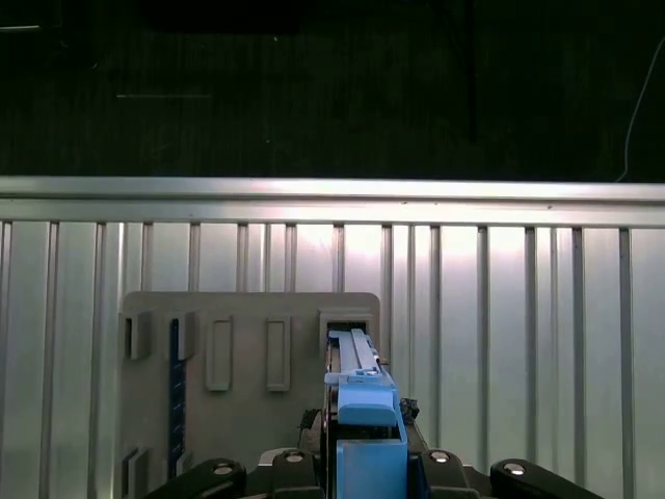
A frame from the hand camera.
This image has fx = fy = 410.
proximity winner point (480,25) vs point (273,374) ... point (273,374)
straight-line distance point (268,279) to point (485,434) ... 218 mm
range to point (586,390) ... 335 mm
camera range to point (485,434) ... 334 mm
